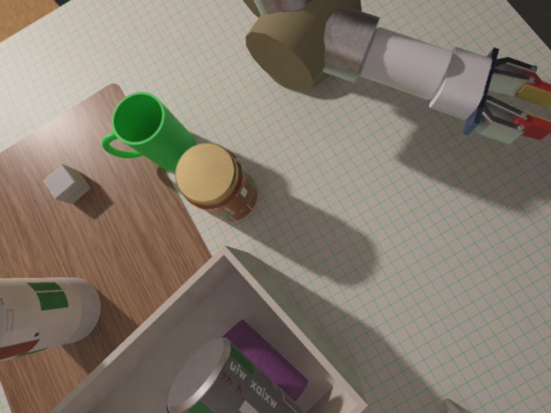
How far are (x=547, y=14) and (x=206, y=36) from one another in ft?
1.535

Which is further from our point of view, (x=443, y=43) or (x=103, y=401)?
(x=443, y=43)

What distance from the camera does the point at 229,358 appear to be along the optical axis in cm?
30.4

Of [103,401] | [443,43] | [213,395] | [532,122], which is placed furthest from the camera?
[443,43]

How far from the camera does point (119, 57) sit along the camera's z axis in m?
0.573

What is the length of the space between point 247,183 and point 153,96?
0.152 meters

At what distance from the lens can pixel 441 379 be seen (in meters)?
0.428

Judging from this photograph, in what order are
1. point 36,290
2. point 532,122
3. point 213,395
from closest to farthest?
point 213,395 → point 532,122 → point 36,290

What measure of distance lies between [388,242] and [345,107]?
0.198 meters

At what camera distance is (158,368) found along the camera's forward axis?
1.542 ft

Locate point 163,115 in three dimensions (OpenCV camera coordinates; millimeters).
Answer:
(-131, -106, 421)

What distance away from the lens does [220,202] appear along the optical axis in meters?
0.397

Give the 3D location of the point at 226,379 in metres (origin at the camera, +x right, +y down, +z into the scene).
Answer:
(-0.040, 0.141, 0.293)

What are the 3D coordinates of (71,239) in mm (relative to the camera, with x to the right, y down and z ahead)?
(-298, 48, 524)

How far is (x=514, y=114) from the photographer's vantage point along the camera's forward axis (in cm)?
33.0

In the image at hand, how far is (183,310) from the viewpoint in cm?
42.6

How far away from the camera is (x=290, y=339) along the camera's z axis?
455mm

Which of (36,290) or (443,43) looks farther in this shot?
(443,43)

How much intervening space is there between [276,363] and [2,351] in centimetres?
27.7

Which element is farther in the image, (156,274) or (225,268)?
(156,274)

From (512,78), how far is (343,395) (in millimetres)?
359

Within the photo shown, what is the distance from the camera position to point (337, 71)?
362 mm

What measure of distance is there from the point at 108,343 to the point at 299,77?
1.388 feet
